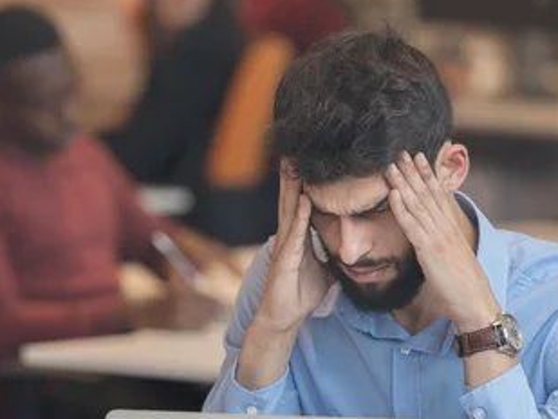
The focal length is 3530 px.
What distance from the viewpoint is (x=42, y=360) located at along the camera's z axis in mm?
5651

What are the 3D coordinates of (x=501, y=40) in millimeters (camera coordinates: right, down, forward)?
(785, -597, 12518)

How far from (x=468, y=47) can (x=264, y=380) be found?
29.3ft

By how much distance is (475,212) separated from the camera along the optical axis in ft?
12.0

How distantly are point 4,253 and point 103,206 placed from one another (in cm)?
45

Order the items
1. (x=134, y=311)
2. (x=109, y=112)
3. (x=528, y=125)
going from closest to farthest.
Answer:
(x=134, y=311) → (x=528, y=125) → (x=109, y=112)

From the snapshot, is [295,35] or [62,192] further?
[295,35]

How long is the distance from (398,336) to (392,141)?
30 cm

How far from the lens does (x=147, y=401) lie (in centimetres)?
602

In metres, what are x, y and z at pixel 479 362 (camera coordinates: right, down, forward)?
(0.19, 0.14, 3.34)

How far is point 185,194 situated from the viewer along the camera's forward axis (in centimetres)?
902

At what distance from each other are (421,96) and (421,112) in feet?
0.05

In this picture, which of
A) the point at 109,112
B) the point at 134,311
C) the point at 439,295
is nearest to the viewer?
the point at 439,295

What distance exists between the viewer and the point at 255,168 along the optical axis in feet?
31.1

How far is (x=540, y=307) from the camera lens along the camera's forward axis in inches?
140

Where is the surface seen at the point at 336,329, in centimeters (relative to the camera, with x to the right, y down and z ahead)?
(6, 13, 374)

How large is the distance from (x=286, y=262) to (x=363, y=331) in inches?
6.0

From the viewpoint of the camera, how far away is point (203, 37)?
1001cm

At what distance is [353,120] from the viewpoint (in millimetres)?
3400

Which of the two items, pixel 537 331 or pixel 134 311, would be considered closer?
pixel 537 331

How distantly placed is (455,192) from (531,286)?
0.41 feet

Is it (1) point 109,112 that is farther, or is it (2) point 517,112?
(1) point 109,112

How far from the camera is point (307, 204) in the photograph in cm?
352
